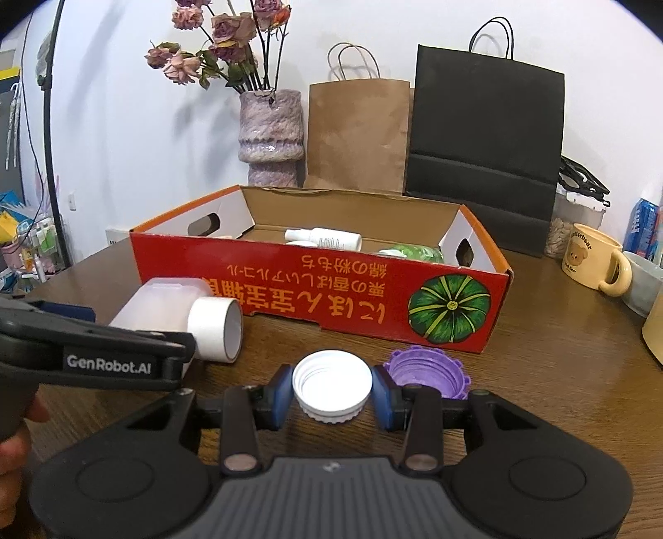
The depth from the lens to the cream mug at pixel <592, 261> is 0.333 m.
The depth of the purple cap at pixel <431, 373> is 0.178 m.
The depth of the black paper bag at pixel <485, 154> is 0.406 m.
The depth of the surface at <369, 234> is 0.431 m.
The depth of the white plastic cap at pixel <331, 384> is 0.142 m.
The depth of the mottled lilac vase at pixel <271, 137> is 0.513 m.
